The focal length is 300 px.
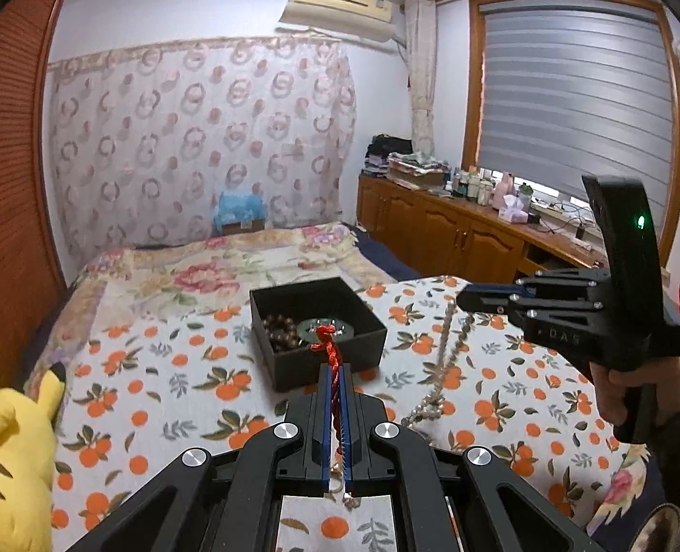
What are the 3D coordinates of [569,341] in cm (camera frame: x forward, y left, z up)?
(12.2, -12.6, -3.3)

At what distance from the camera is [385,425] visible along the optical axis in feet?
0.26

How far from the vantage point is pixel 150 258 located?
3.906 ft

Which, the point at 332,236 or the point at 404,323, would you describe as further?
the point at 332,236

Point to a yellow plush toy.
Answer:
(4, 457)

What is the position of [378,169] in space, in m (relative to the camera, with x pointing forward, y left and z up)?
(2.231, -0.303, 0.852)

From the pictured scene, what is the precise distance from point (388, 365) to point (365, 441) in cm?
27.9

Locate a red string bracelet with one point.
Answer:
(329, 351)

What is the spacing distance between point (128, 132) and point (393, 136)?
6.759 feet

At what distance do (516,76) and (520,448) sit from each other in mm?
2145

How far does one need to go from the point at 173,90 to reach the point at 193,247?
47.31 inches

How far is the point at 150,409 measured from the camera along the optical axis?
240 mm

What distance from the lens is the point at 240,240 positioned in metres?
1.41

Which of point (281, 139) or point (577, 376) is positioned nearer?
point (577, 376)

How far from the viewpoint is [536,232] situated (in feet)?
4.08

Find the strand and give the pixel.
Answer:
[442,353]

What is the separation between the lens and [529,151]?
1.47 meters

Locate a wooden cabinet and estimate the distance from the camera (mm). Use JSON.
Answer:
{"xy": [456, 241], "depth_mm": 1591}

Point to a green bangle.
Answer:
(311,333)

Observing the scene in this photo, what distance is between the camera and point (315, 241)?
149.9 cm

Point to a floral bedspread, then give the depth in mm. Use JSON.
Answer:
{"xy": [221, 270], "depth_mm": 1157}

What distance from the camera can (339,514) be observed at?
178mm

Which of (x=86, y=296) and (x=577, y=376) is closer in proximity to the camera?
(x=577, y=376)
